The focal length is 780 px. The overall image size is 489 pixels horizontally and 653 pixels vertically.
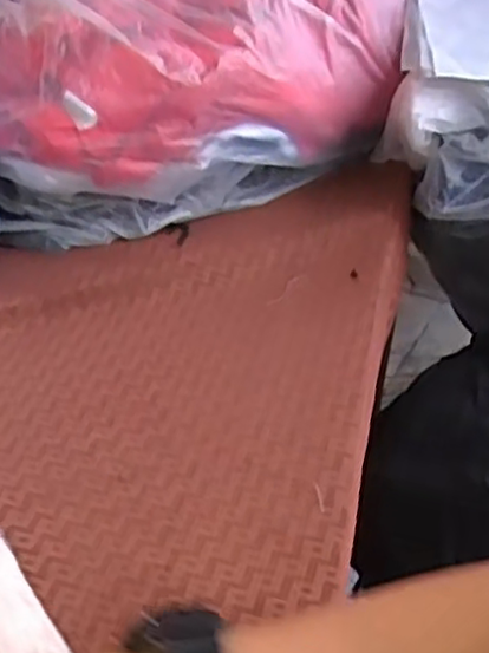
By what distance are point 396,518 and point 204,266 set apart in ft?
0.961

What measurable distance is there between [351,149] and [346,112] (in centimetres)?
8.2

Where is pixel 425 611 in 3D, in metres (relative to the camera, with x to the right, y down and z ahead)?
(0.081, 0.126, 0.350)

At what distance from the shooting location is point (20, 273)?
750mm

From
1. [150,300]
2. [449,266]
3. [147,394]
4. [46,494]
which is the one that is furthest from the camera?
[449,266]

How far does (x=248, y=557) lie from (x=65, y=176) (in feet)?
1.208

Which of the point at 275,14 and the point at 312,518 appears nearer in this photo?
the point at 312,518

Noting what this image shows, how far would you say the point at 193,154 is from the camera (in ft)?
2.330

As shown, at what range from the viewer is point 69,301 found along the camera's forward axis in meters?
0.730

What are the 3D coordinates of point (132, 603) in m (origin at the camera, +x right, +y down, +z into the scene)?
(-0.073, 0.180, 0.511)

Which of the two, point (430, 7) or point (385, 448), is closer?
point (385, 448)

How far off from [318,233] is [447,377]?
191 mm

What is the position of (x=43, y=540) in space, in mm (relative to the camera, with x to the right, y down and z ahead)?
(-142, 150, 552)

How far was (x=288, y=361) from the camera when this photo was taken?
68.0 cm

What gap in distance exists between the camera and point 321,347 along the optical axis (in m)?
0.686

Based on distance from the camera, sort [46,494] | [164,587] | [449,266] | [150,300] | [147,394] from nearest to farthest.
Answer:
[164,587] → [46,494] → [147,394] → [150,300] → [449,266]

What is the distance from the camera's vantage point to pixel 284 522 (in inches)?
21.78

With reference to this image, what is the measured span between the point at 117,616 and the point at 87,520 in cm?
8.2

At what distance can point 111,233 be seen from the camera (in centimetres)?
77.0

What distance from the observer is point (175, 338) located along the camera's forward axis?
2.307ft

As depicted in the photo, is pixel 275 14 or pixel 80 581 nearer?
pixel 80 581

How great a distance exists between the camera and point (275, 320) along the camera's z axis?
72.0cm

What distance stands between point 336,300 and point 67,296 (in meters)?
0.251
